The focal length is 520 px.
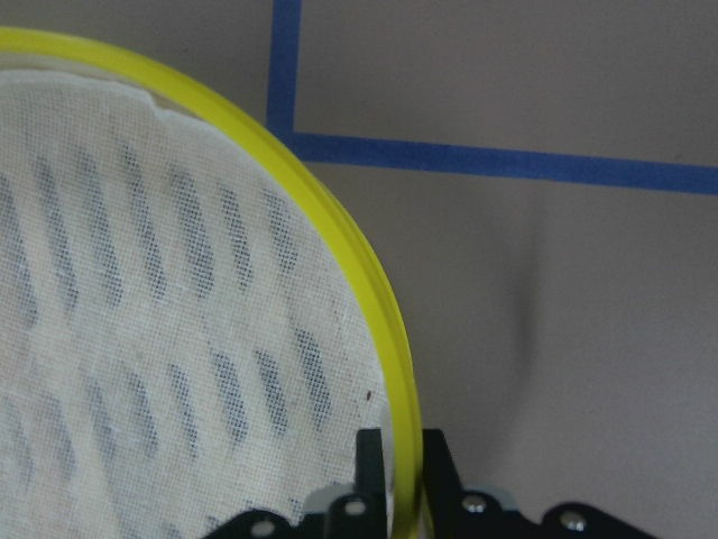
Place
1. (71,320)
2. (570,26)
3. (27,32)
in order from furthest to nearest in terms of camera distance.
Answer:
(570,26)
(71,320)
(27,32)

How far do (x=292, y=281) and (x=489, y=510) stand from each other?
0.082m

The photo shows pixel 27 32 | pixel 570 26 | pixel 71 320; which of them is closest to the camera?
pixel 27 32

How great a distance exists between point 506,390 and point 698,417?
0.073 meters

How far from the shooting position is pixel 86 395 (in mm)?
164

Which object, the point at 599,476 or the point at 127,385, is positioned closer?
the point at 127,385

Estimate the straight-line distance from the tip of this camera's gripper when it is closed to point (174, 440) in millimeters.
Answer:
71

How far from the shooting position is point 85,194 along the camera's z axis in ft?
0.512

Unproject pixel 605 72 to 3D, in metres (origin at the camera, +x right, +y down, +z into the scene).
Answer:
(0.086, -0.069, 0.185)

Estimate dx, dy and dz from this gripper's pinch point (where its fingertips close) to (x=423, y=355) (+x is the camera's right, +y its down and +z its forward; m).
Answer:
(0.010, -0.027, 0.030)

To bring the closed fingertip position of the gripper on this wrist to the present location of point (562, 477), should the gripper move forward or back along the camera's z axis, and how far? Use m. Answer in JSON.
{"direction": "forward", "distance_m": 0.033}

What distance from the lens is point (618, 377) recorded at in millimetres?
191

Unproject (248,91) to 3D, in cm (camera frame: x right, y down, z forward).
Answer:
(-4.2, -6.3, 18.6)

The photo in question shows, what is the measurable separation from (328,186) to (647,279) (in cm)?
12.1

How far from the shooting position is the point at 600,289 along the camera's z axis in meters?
0.189

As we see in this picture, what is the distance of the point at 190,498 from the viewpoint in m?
0.165

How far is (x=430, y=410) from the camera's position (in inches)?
7.52

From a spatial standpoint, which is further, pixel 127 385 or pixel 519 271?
pixel 519 271

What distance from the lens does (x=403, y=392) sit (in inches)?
5.09

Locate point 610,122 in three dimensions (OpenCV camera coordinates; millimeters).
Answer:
(88, -51, 186)

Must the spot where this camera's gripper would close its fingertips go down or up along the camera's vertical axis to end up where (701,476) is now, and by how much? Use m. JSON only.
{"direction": "down", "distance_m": 0.019}

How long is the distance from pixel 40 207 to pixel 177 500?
0.331 ft

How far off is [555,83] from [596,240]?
58mm

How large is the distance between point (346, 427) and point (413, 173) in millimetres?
90

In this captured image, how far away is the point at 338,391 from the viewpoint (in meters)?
0.157

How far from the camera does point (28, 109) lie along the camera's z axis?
148 millimetres
